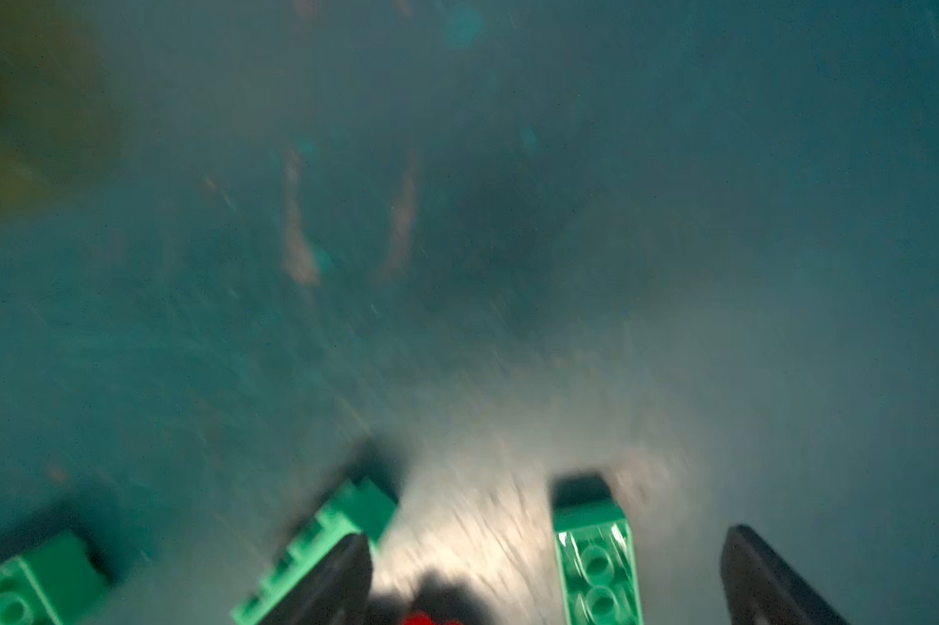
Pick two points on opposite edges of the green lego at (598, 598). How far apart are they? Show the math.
Real size ≈ 3.2 cm
Edge pixels: (564, 604), (638, 593)
Size in the image = √((638 − 564)² + (604 − 593)²) = 75 px
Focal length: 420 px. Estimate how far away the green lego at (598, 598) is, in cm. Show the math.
Distance = focal length × real size ÷ size in the image = 420 × 3.2 ÷ 75 = 17.9 cm
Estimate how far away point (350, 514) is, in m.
0.168
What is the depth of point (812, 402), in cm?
20.3
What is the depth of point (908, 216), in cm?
20.4
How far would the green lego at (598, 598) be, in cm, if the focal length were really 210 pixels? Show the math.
Distance = focal length × real size ÷ size in the image = 210 × 3.2 ÷ 75 = 9.0 cm
